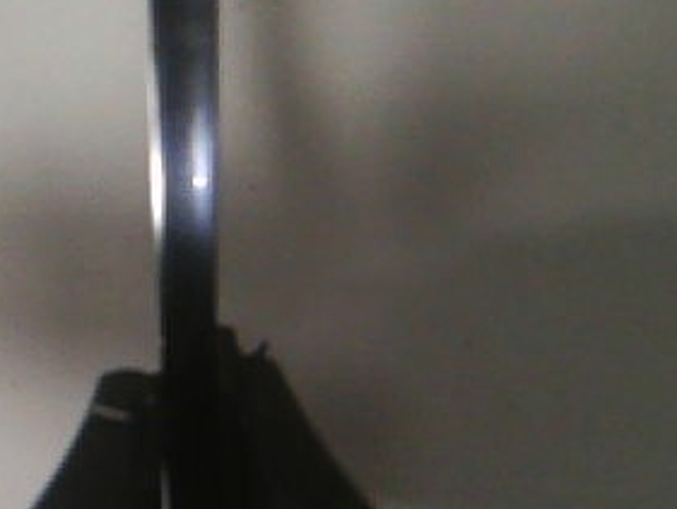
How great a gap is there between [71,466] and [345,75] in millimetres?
57

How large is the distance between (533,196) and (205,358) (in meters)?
0.04

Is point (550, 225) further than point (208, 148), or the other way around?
point (550, 225)

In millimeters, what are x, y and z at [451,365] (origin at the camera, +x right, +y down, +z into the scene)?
(12, 12, 139)

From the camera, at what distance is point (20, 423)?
0.14 m

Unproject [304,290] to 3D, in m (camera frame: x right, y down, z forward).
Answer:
(-0.004, 0.004, 0.138)

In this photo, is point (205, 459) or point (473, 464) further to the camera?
point (473, 464)

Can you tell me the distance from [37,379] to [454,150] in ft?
0.18

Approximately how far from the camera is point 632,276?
0.440 feet

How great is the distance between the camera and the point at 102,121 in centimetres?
13.3

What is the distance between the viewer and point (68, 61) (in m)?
0.13

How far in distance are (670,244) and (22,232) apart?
0.07 meters

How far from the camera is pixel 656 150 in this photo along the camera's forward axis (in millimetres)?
131

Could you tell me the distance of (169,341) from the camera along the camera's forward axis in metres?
0.11

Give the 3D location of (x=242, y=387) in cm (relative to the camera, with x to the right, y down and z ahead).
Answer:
(-0.9, 1.2, 10.9)

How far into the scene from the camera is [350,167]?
134 mm

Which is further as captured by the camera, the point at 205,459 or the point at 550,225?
the point at 550,225

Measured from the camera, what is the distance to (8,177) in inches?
5.32

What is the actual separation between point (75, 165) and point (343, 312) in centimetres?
3.5

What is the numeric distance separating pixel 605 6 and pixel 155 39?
0.05 m

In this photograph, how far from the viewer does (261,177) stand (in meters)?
0.14
